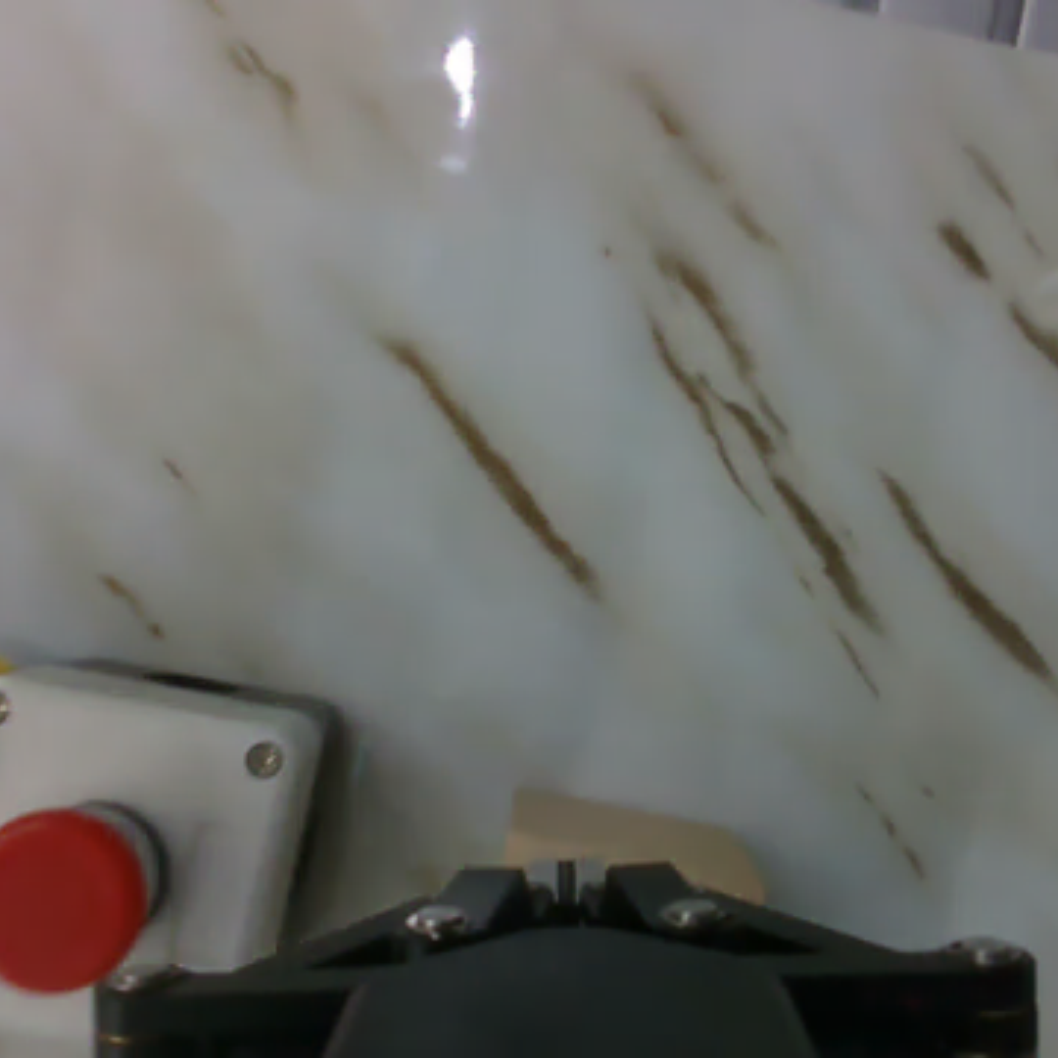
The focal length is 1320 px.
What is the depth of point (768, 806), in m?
0.355
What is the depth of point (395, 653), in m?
0.352
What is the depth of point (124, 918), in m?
0.252
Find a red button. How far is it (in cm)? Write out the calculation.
Pixel: (57, 897)
Edge pixels: (5, 981), (100, 822)
Size in the image = sqrt((100 - 5)^2 + (981 - 822)^2) = 185 px
Physical size ≈ 3.4 cm
Distance from the camera = focal length * physical size / size in the image = 1320 * 3.4 / 185 = 24.3 cm
